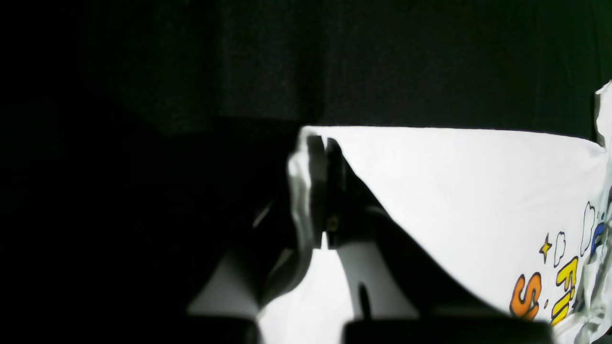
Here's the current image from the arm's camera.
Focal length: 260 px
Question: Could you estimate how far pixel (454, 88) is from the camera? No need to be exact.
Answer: 15 centimetres

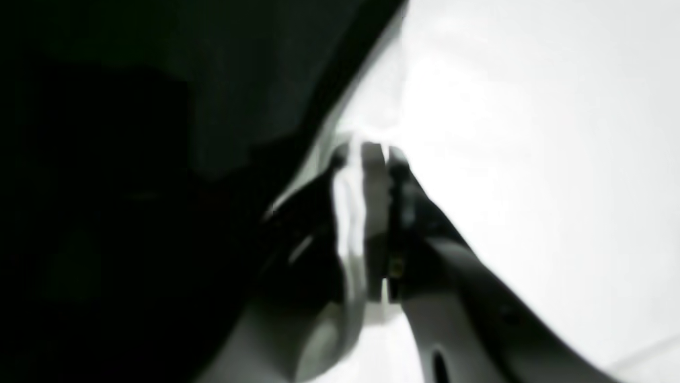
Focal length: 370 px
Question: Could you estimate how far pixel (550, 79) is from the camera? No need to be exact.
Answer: 14 centimetres

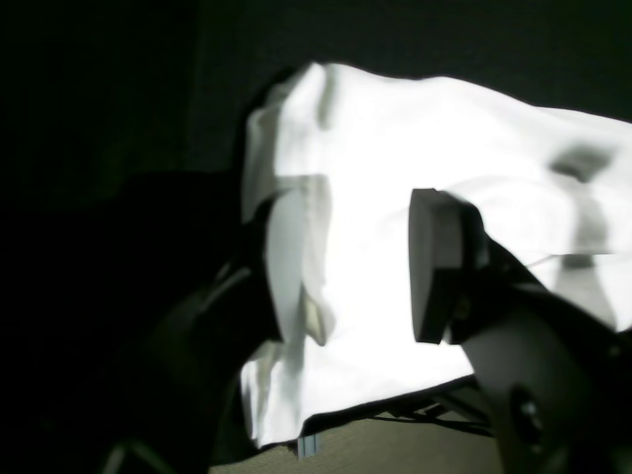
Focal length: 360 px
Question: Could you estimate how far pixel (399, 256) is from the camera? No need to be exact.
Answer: 18 centimetres

